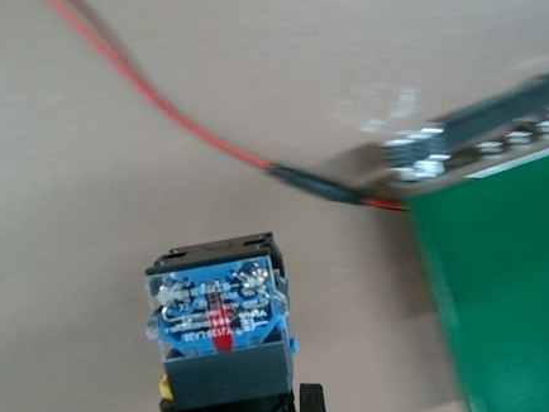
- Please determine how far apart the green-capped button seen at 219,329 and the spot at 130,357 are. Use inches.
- about 8.8 in
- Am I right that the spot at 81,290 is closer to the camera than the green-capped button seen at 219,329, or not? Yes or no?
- no
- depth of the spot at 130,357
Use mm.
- about 319 mm
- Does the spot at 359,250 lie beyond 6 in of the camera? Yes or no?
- yes
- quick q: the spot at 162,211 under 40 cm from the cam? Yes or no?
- yes
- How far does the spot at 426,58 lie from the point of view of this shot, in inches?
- about 10.9 in
